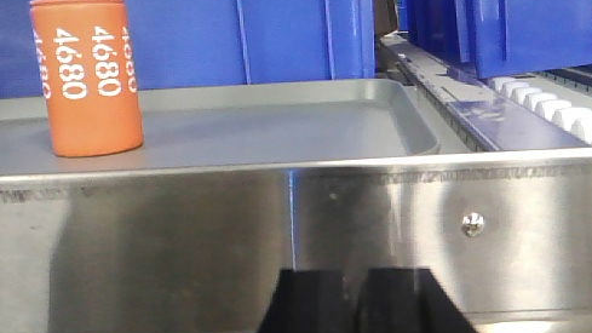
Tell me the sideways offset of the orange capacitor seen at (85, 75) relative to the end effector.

left by 0.136 meters

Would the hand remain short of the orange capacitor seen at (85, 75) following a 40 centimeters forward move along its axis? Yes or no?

no

